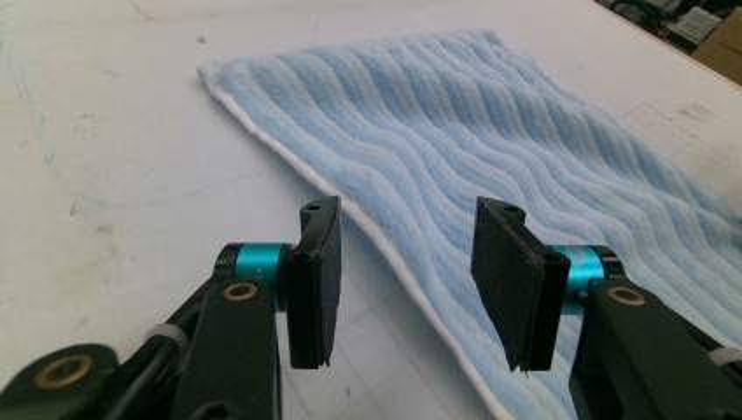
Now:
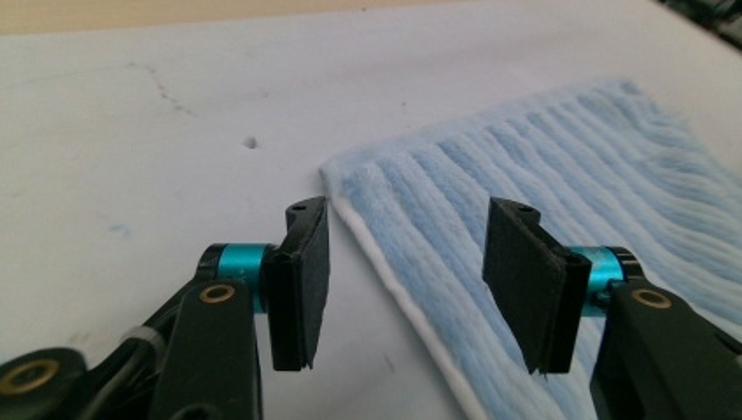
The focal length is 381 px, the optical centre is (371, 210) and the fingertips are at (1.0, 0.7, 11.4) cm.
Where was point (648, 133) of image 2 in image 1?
[493, 65]
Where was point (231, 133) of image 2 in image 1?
[187, 34]
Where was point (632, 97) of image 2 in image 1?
[488, 43]
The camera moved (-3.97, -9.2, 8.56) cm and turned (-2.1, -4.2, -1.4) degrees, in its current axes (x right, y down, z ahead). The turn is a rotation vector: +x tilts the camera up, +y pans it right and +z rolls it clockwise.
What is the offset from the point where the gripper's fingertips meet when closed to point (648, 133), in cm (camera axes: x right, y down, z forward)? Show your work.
In image 1: (493, 65)
Lens distortion: small
With the camera's turn undone = (493, 65) rotated by (2.1, 4.2, 1.4) degrees = (531, 48)
Parallax in x = 531 - 648 = -117 px
Pixels from centre = 531 - 371 = 160 px
Depth = (focal length * move right - pixels from centre * move ahead) / parallax = (381 * (-3.97) - 160 * 8.56) / (-117) = (-1512.57 - 1369.6) / (-117) = -2882.17 / (-117) = 24.6 cm
Right of the camera ≈ 18.1 cm
Down from the camera ≈ -5.0 cm
Offset = (right, down, depth) - fingertips = (18.1, -5.0, 24.6) - (1.0, 0.7, 11.4) = (17.1, -5.7, 13.2) cm
Between the fingers? no
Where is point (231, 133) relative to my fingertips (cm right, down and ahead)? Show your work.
In image 1: (187, 34)
Lens distortion: small
With the camera's turn undone = (187, 34) rotated by (2.1, 4.2, 1.4) degrees = (222, 19)
Parallax in y = 19 - 133 = -114 px
Pixels from centre = 19 - 210 = -191 px
Depth = (focal length * move down - pixels from centre * move ahead) / parallax = (381 * (-9.2) - (-191) * 8.56) / (-114) = (-3505.2 - (-1634.96)) / (-114) = -1870.24 / (-114) = 16.4 cm
Right of the camera = (x - centre x) * depth / focal length = (231 - 371) * 16.4 / 381 = -6.0 cm
Down from the camera = (y - centre y) * depth / focal length = (133 - 210) * 16.4 / 381 = -3.3 cm
Offset = (right, down, depth) - fingertips = (-6.0, -3.3, 16.4) - (1.0, 0.7, 11.4) = (-7.0, -4.0, 5.0) cm
Between the fingers? no
